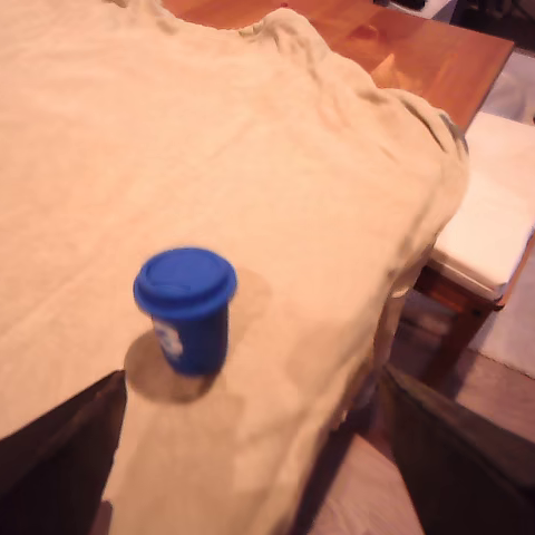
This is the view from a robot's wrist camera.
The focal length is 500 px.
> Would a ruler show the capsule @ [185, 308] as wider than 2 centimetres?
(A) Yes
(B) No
(A)
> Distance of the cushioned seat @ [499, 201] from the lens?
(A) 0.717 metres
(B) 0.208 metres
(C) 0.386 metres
(A)
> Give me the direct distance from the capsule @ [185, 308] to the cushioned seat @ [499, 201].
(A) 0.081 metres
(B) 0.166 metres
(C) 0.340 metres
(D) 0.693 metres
(D)
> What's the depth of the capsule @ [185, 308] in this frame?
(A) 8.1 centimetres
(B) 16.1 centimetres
(B)
